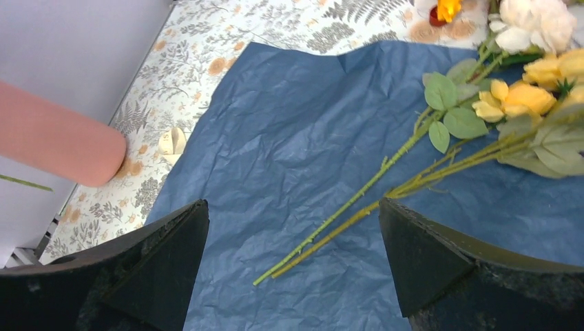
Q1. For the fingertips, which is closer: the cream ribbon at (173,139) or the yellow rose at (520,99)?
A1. yellow rose

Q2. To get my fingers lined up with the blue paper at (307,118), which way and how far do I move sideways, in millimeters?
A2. right: 17

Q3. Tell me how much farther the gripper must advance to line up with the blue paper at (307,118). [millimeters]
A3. 222

